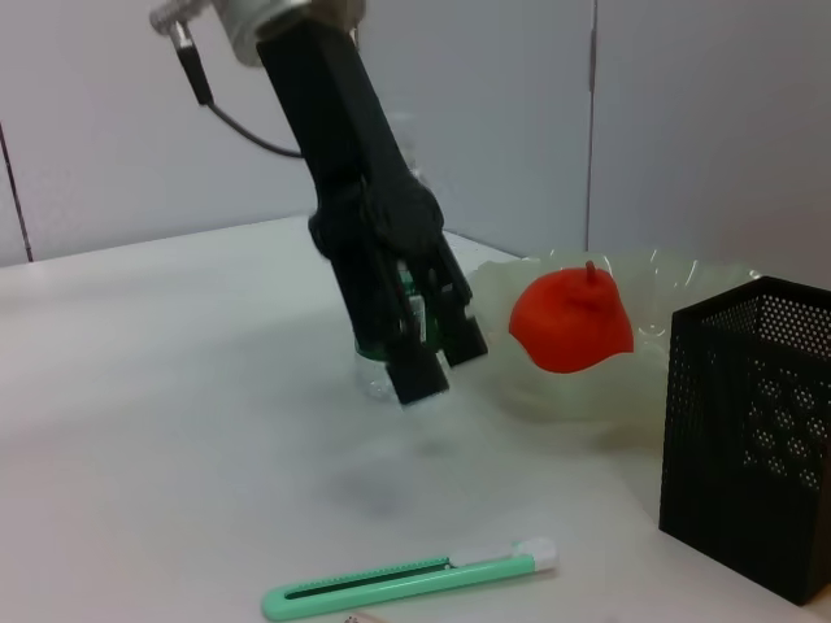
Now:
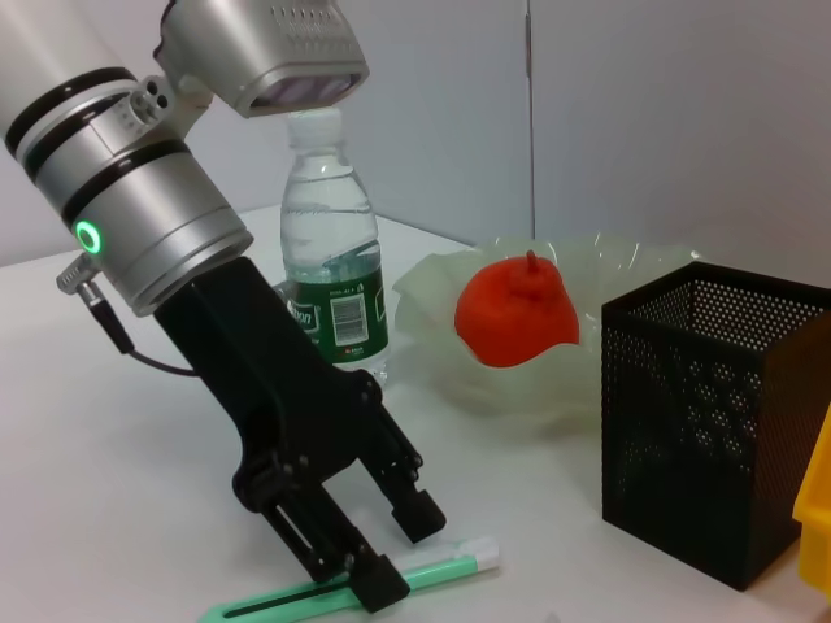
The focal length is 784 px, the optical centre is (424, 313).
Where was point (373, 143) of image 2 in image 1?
[428, 153]
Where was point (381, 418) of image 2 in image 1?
moved
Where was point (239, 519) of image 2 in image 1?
[297, 507]
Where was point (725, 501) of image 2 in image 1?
[789, 514]
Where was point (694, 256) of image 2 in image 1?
[753, 274]
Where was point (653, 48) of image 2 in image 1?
[721, 67]
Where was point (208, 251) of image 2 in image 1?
moved
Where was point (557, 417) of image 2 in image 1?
[611, 427]
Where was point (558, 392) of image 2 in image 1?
[615, 402]
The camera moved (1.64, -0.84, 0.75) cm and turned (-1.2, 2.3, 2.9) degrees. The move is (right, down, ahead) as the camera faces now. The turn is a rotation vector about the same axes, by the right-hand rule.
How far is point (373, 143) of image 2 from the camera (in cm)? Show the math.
Match in image 1: (428, 153)
Lens distortion: small
Corrected for the turn = (428, 153) rotated by (1.2, -2.3, -2.9) degrees = (388, 136)
Shift in x = 388 - 373 = 15 px
Pixels from centre = 388 - 424 = -36 px
Depth = (focal length * move right - pixels from centre * move ahead) / shift = (784 * 1.64 - (-36) * 0.75) / 15 = (1285.76 - (-27)) / 15 = 1312.76 / 15 = 87.5 cm
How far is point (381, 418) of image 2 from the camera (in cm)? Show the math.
Match in image 1: it moved, so can't triangulate
Depth ≈ 35.1 cm
